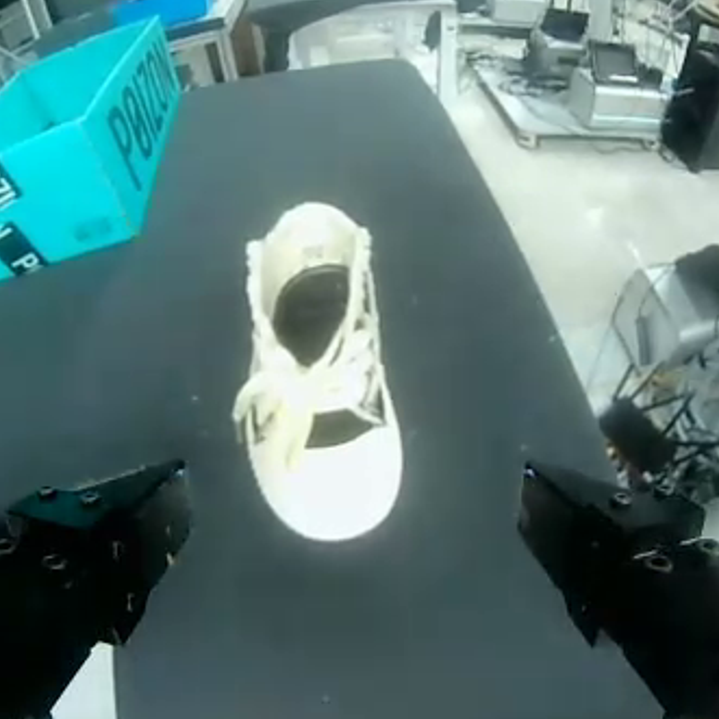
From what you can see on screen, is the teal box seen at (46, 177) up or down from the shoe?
Up.
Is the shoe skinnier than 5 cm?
No.
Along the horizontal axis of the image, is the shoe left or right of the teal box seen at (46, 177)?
Right.
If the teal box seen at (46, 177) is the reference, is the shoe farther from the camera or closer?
Closer.
